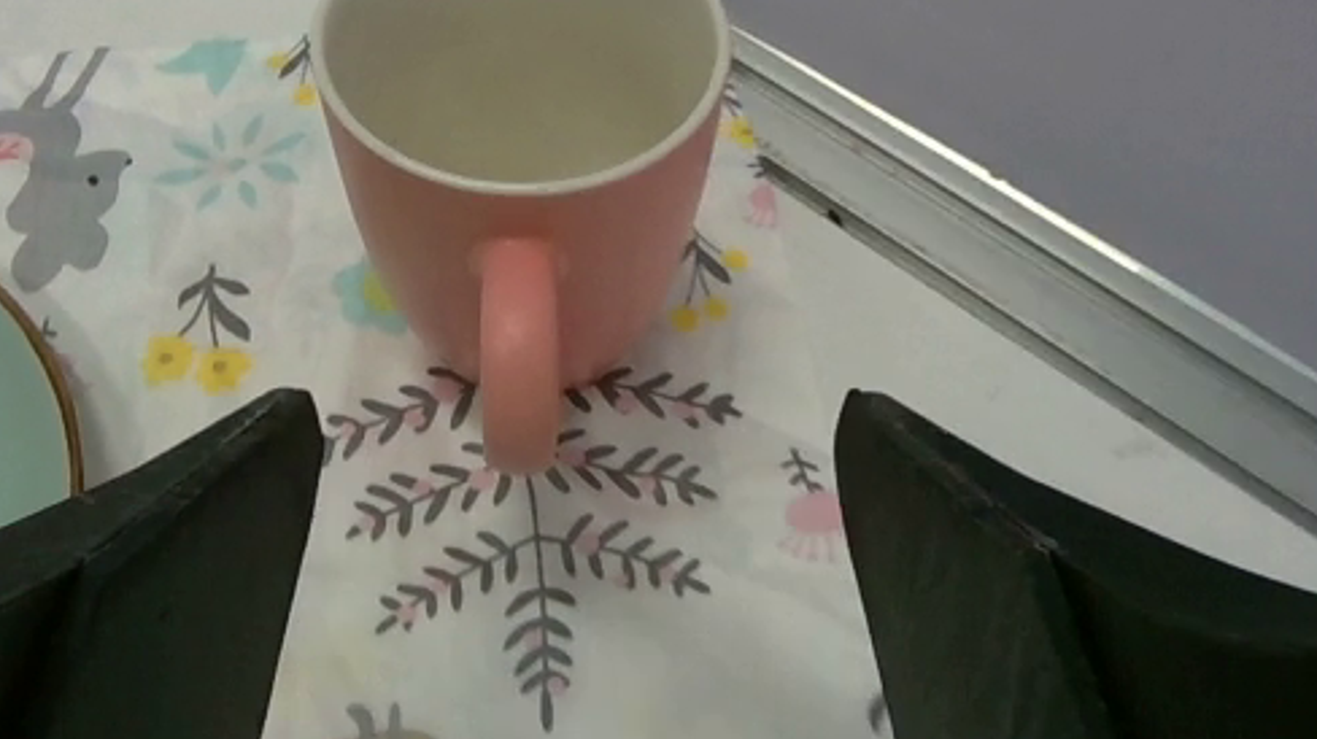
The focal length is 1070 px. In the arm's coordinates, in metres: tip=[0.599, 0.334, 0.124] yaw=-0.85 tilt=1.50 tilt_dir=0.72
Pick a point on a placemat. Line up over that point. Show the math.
Placemat: pixel (576, 686)
Going straight down, the gripper lands at: (552, 651)
Gap right in the image ≈ 0.005 m
Gap up in the image ≈ -0.007 m
Image right, in the arm's axes = (cos(yaw), sin(yaw)) = (cos(-0.85), sin(-0.85)) = (0.660, -0.751)
Image up, in the arm's axes = (-sin(yaw), cos(yaw)) = (0.751, 0.660)
Move = gap right × image right + gap up × image up = 0.005 × (0.660, -0.751) + (-0.007) × (0.751, 0.660) = (-0.002, -0.008) m
Goal = tip + move = (0.599, 0.334) + (-0.002, -0.008) = (0.597, 0.326) m
Length of the move = √((-0.002)² + (-0.008)²) = 0.008 m
Lined up to begin with (within 0.02 m)? 0.008 < 0.02, so yes
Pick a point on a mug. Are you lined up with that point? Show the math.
Mug: pixel (522, 52)
Going straight down, the gripper lands at: (552, 651)
Gap right in the image ≈ -0.011 m
Gap up in the image ≈ 0.110 m
Image right, in the arm's axes = (cos(yaw), sin(yaw)) = (cos(-0.85), sin(-0.85)) = (0.660, -0.751)
Image up, in the arm's axes = (-sin(yaw), cos(yaw)) = (0.751, 0.660)
Move = gap right × image right + gap up × image up = -0.011 × (0.660, -0.751) + 0.110 × (0.751, 0.660) = (0.075, 0.081) m
Goal = tip + move = (0.599, 0.334) + (0.075, 0.081) = (0.674, 0.415) m
Length of the move = √(0.075² + 0.081²) = 0.110 m
Lined up (within 0.02 m)? 0.110 ≥ 0.02, so no
